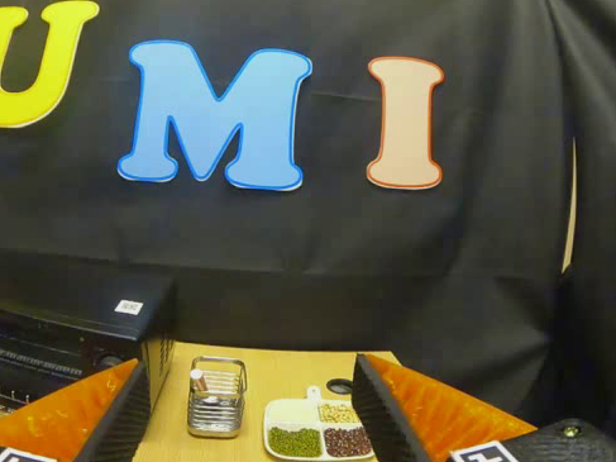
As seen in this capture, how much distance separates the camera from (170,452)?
1.351 ft

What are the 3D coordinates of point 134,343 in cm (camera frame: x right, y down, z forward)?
(-18.0, 14.2, 39.1)

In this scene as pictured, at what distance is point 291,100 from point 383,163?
0.742 ft

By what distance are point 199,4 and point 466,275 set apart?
84.3 cm

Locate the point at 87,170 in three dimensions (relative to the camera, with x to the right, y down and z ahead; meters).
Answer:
(-0.416, -0.127, 0.681)

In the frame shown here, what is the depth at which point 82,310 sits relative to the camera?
1.380 ft

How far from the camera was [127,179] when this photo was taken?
70.1 centimetres

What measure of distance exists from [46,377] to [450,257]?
77.6 cm

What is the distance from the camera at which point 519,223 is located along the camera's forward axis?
2.596 ft

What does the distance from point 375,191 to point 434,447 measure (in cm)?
70.9

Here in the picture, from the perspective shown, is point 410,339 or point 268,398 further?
point 410,339

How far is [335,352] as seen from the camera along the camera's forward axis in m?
0.77

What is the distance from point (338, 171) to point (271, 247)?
206mm

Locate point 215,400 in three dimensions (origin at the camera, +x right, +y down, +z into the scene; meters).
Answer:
(-0.110, 0.253, 0.476)

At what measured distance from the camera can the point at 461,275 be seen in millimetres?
816

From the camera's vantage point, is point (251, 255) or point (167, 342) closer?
point (167, 342)

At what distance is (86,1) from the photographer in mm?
625

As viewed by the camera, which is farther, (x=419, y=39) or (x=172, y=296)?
(x=419, y=39)

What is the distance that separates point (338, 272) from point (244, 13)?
61.5 cm

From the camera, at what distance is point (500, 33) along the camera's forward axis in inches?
30.78

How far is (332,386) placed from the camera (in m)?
0.62
